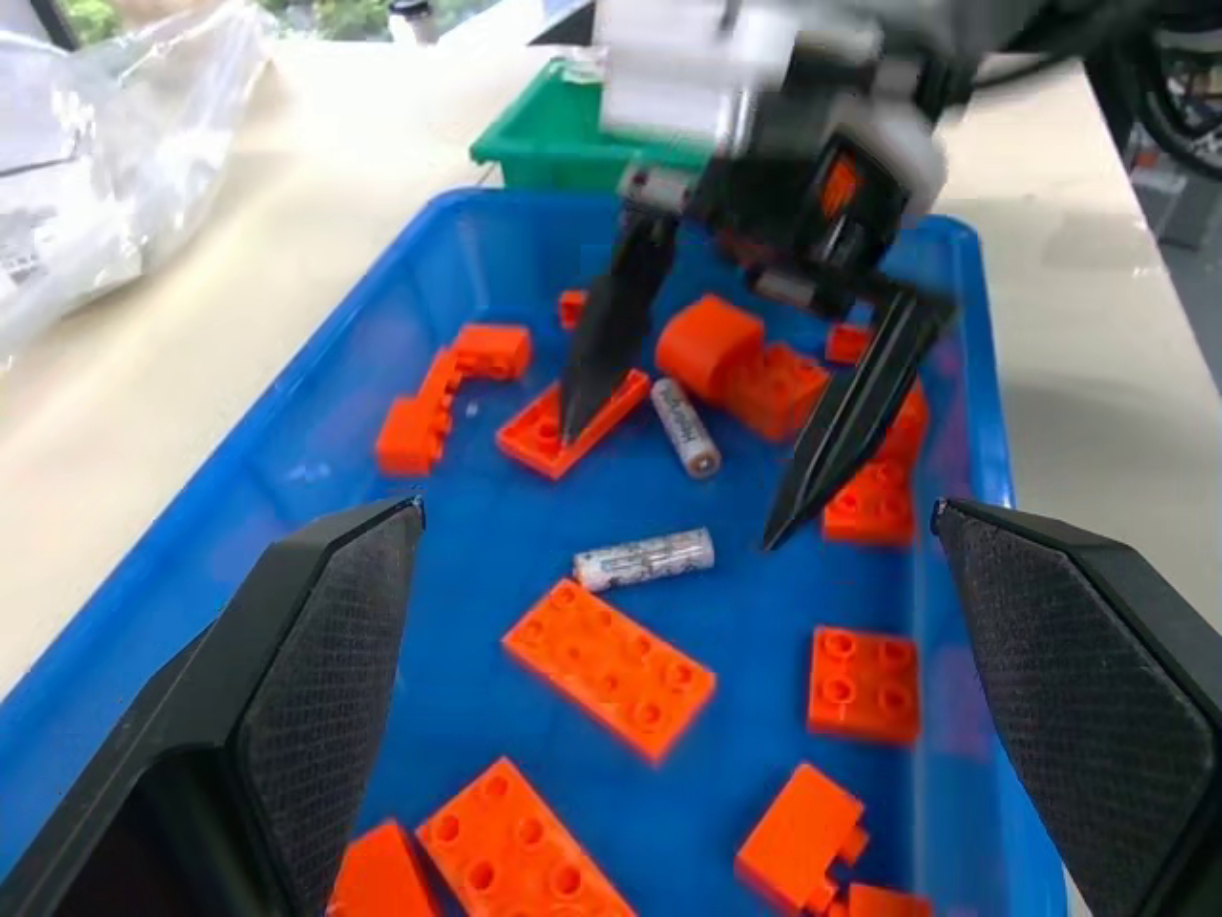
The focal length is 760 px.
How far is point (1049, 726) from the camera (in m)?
0.075
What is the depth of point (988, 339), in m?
0.243
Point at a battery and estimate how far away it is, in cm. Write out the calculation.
Pixel: (669, 554)
Edge pixels: (575, 574), (712, 546)
Size in the image = √((712 - 575)² + (574 - 546)²) = 140 px
Physical size ≈ 4.5 cm
Distance from the camera = focal length × physical size / size in the image = 760 × 4.5 / 140 = 24.4 cm
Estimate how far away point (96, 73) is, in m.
0.409
